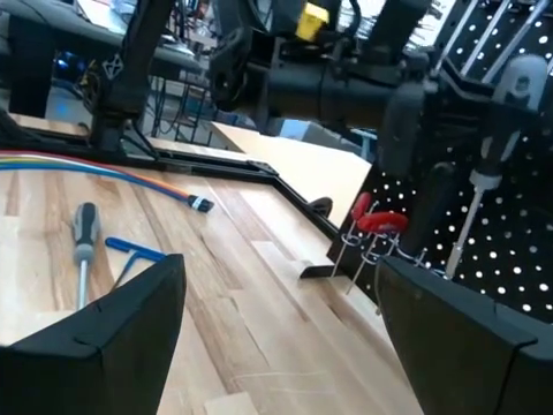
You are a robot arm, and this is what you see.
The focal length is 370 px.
Which side, left or right, should the arm veer to deliberately nudge the blue T-handle hex key @ x=119, y=243? -> Left
To close up the packing gap between the gripper and the blue T-handle hex key @ x=119, y=243, which direction should the blue T-handle hex key @ x=119, y=243 be pushed, as seen from the camera, right or left? -> Right
